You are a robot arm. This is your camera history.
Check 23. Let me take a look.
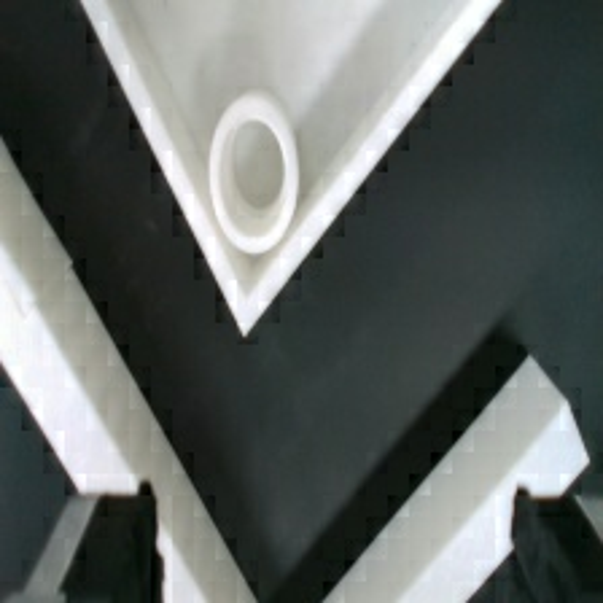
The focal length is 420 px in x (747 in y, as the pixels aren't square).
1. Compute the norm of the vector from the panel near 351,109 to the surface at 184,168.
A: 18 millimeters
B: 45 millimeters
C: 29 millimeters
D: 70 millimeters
D
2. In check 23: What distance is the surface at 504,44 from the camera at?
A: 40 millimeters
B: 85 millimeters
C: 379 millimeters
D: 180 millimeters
D
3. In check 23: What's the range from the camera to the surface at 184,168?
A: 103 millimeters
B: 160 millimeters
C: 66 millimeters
B
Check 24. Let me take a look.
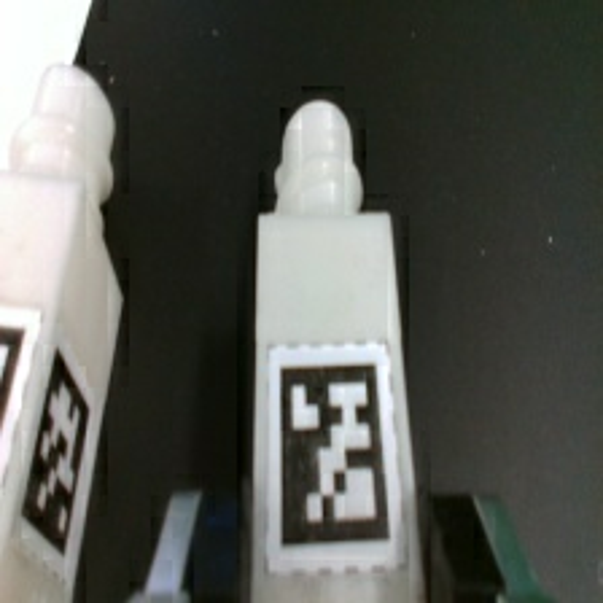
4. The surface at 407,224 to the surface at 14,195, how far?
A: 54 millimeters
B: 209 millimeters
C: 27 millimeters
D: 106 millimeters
D
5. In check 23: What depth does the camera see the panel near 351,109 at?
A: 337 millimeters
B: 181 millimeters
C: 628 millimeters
B
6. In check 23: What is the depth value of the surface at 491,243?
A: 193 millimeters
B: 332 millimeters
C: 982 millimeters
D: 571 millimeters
A
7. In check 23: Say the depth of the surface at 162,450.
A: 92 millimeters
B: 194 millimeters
B
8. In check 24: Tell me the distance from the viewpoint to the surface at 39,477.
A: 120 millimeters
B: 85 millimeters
B
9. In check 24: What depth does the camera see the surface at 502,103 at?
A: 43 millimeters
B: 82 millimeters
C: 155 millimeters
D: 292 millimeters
C
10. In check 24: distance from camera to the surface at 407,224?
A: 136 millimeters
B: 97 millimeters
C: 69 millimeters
A
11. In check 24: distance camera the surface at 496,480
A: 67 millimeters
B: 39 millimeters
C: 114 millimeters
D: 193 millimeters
C
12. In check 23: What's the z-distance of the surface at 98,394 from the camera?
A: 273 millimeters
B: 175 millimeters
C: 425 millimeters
B
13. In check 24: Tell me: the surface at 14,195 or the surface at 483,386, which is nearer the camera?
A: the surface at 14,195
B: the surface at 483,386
A
